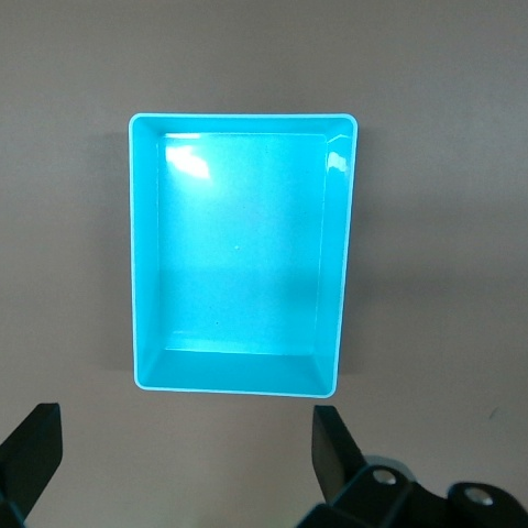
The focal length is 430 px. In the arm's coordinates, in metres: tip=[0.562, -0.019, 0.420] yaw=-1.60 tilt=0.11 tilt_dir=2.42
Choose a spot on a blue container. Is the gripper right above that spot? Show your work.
Blue container: at (240, 198)
Where the gripper would land: (227, 261)
Gap right in the image ≈ 0.020 m
Gap up in the image ≈ 0.085 m
Image right, in the arm's axes = (cos(yaw), sin(yaw)) = (cos(-1.60), sin(-1.60)) = (-0.029, -1.000)
Image up, in the arm's axes = (-sin(yaw), cos(yaw)) = (1.000, -0.029)
Move = gap right · image right + gap up · image up = 0.020 · (-0.029, -1.000) + 0.085 · (1.000, -0.029) = (0.084, -0.022) m
Goal = tip + move = (0.562, -0.019) + (0.084, -0.022) = (0.646, -0.041) m
Length of the move = √(0.084² + (-0.022)²) = 0.087 m
Lined up (within 0.02 m)? 0.087 ≥ 0.02, so no
